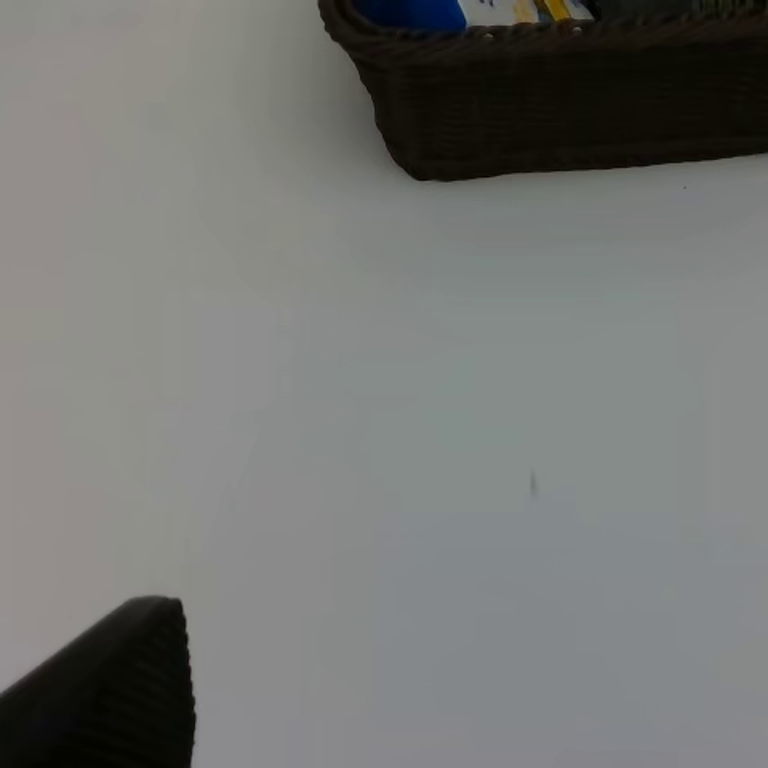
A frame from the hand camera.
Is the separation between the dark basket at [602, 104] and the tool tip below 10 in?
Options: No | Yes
No

